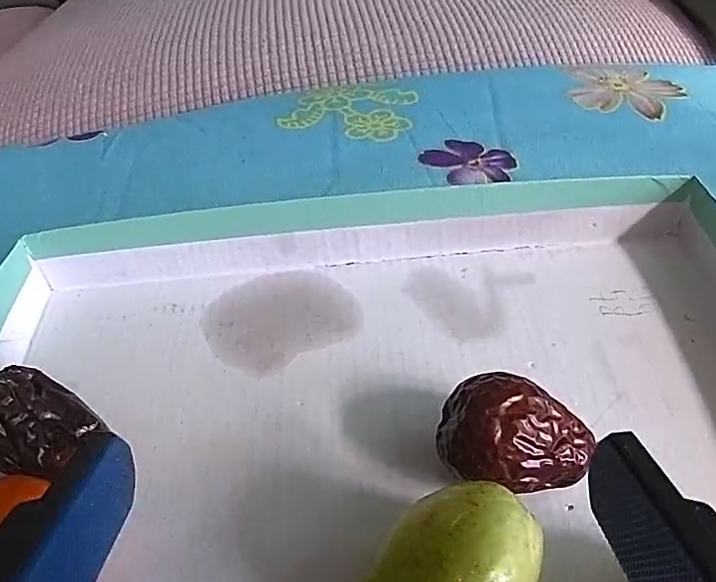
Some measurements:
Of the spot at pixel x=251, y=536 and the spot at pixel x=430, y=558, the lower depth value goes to the spot at pixel x=430, y=558.
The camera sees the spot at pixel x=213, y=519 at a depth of 0.171 meters.
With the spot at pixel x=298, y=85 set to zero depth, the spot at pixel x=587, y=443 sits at -0.245 meters.
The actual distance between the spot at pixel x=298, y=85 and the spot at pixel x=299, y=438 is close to 0.287 meters.
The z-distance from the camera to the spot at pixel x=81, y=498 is 0.089 meters.
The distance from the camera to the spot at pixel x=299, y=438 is 0.190 meters.
